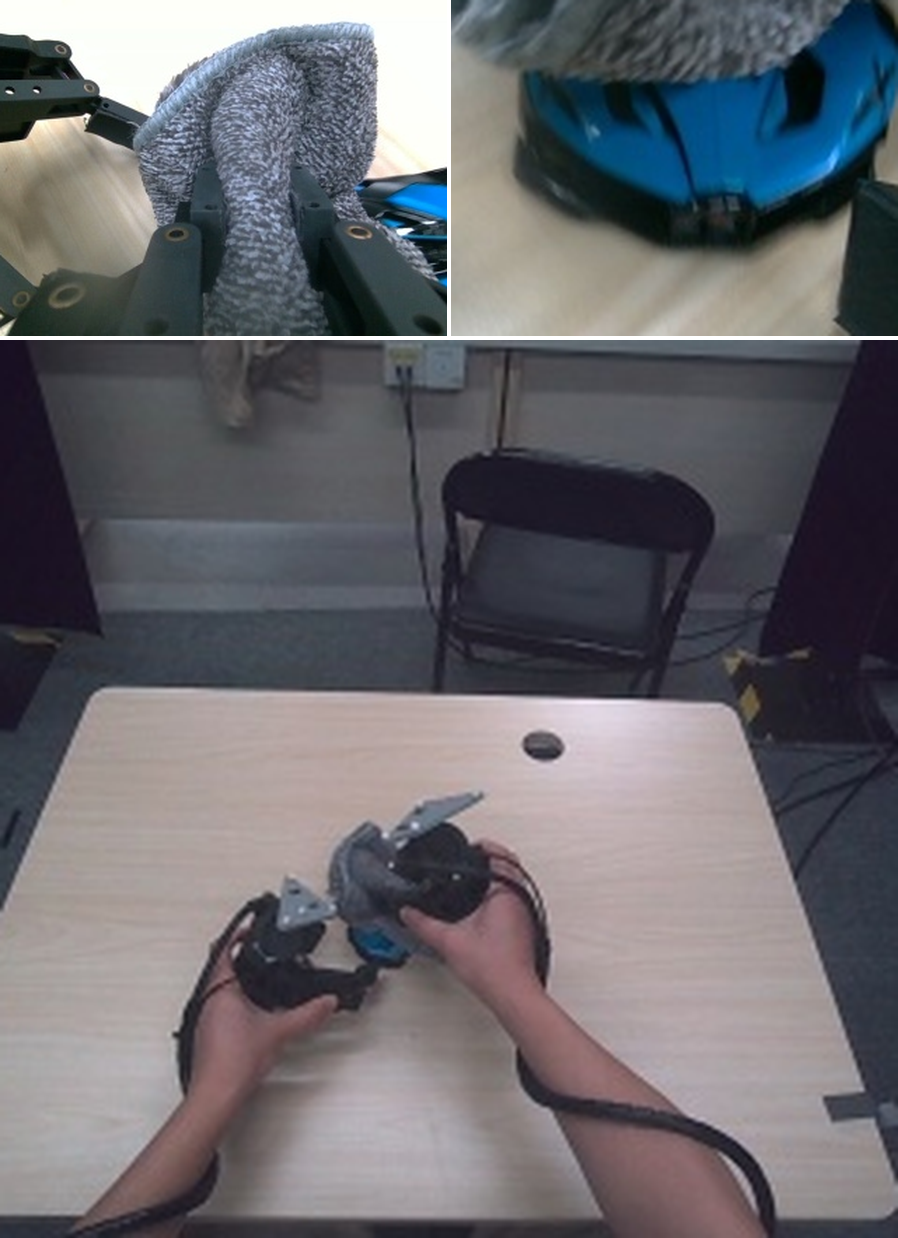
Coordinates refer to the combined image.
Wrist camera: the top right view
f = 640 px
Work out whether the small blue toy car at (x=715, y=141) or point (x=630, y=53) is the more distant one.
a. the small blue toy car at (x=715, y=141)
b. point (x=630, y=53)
a

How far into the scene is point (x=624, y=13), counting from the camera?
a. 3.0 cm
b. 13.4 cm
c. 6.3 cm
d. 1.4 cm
c

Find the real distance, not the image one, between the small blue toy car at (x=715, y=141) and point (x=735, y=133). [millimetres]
4 mm

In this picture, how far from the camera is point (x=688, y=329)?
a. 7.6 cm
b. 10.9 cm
b

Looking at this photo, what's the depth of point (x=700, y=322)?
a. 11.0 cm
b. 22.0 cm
a

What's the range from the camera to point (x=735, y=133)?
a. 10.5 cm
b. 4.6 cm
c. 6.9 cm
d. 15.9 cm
a

